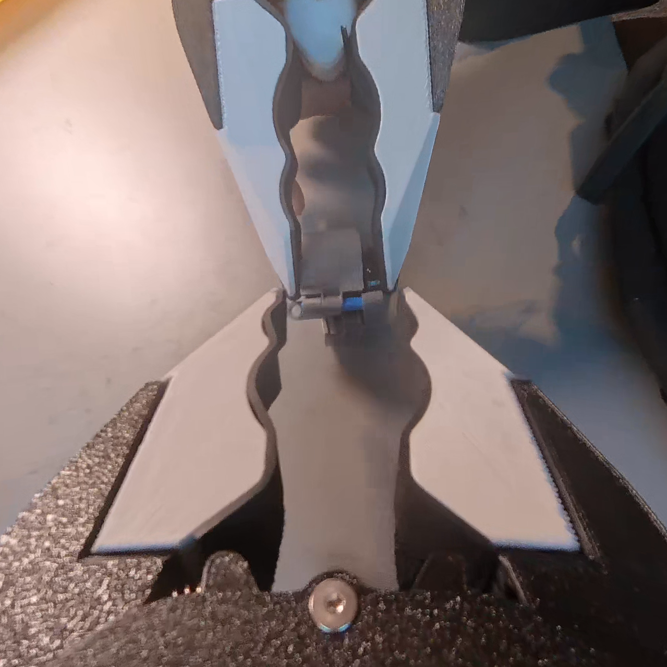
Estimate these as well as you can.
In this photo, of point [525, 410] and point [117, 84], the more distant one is point [117, 84].
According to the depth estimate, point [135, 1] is 311 millimeters from the camera.
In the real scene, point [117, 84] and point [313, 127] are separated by 133 millimeters, point to point.
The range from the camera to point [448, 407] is 87 millimeters.
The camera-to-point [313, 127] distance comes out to 245 millimeters.
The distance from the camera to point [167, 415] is 86 millimeters.
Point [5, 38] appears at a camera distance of 299 millimeters.
